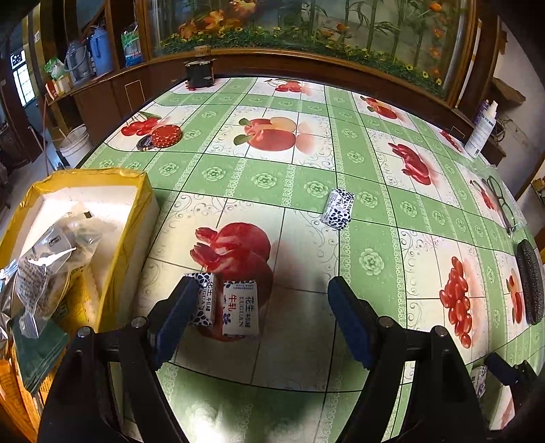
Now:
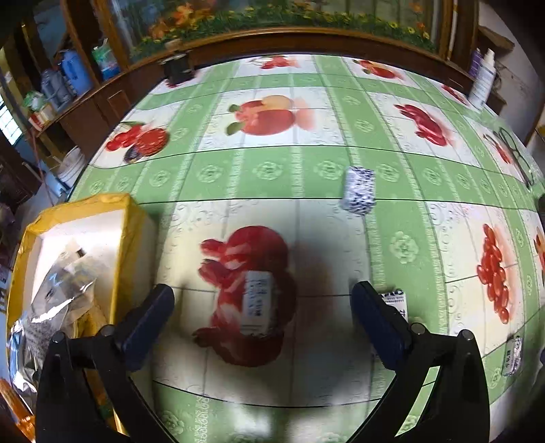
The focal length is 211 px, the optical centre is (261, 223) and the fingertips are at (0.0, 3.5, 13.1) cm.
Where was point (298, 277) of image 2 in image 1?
[275, 270]
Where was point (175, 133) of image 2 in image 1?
[188, 132]
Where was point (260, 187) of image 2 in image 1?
[255, 193]
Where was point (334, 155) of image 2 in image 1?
[323, 178]
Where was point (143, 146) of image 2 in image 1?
[157, 138]
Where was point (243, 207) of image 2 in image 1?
[238, 206]
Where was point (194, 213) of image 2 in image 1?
[195, 203]
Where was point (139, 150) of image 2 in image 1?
[152, 140]
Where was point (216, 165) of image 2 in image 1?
[220, 168]
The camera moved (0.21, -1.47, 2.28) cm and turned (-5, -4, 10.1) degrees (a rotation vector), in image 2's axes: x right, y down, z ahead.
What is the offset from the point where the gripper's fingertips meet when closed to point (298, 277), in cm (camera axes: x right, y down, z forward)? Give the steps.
Match in image 1: (275, 270)
Lens distortion: small
Without the rotation = (275, 270) rotated by (5, 4, -10.1) degrees = (296, 247)
Shift in y = 247 - 277 = -30 px
Pixels from centre = 247 - 223 = 24 px
Depth = (focal length * move down - pixels from centre * move ahead) / shift = (211 * (-1.47) - 24 * 2.28) / (-30) = (-310.17 - 54.72) / (-30) = -364.89 / (-30) = 12.2 cm
Right of the camera = (x - centre x) * depth / focal length = (298 - 261) * 12.2 / 211 = 2.1 cm
Down from the camera = (y - centre y) * depth / focal length = (277 - 223) * 12.2 / 211 = 3.1 cm
Offset = (right, down, depth) - fingertips = (2.1, 3.1, 12.2) - (0.0, 3.5, 13.1) = (2.1, -0.4, -0.9) cm
Would closing now pinch that exact spot? maybe
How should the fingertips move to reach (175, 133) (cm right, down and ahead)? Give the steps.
Match in image 1: (188, 132)
Lens distortion: large, but it mostly cancels out here
Without the rotation = (188, 132) rotated by (5, 4, -10.1) degrees = (185, 125)
Shift in x = 185 - 175 = 10 px
Pixels from centre = 185 - 261 = -76 px
Depth = (focal length * move right - pixels from centre * move ahead) / shift = (211 * 0.21 - (-76) * 2.28) / 10 = (44.31 - (-173.28)) / 10 = 217.59 / 10 = 21.8 cm
Right of the camera ~ -10.2 cm
Down from the camera ~ -10.7 cm
Offset = (right, down, depth) - fingertips = (-10.2, -10.7, 21.8) - (0.0, 3.5, 13.1) = (-10.2, -14.2, 8.7) cm
Would closing now pinch that exact spot? no
